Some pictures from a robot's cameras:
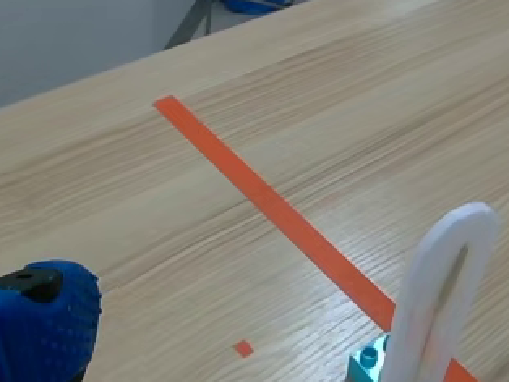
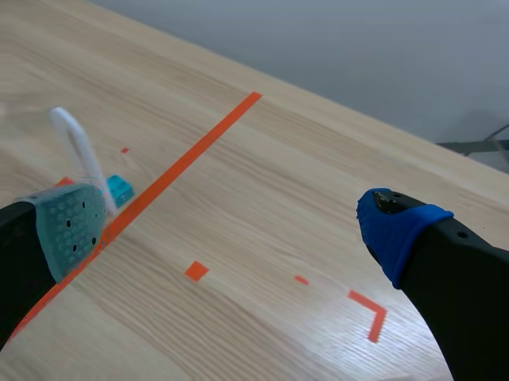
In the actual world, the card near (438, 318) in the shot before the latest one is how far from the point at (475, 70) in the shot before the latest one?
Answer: ~33.2 cm
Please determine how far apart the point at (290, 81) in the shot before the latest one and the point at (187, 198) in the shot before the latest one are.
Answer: ~15.4 cm
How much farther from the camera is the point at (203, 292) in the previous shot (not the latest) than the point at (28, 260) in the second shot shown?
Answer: 30.8 cm
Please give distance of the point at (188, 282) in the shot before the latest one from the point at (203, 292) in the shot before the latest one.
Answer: ~1.2 cm
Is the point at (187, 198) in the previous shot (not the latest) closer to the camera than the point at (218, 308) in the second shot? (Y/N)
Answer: N
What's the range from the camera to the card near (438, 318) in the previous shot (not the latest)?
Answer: ~28.1 cm
